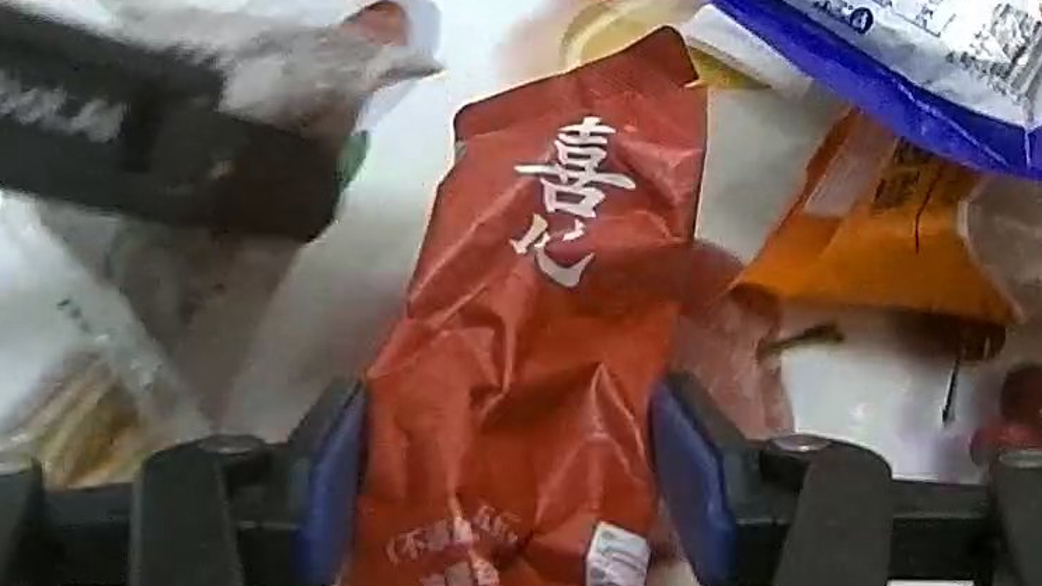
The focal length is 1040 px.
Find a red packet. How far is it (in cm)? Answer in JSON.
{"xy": [508, 501], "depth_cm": 12.6}
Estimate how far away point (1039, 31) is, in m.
0.179
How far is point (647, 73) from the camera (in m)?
0.170
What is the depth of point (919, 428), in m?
0.189
